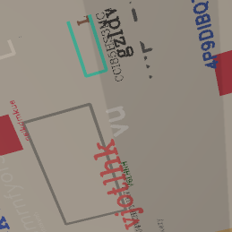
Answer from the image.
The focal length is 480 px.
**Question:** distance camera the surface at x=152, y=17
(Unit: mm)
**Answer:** 192

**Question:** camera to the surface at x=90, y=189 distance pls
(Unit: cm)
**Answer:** 23.1

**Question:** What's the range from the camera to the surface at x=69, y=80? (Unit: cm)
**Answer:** 20.2

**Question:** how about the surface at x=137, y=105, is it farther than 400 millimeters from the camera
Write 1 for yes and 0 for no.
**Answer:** 0

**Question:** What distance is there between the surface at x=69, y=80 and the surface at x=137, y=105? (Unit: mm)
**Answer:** 32

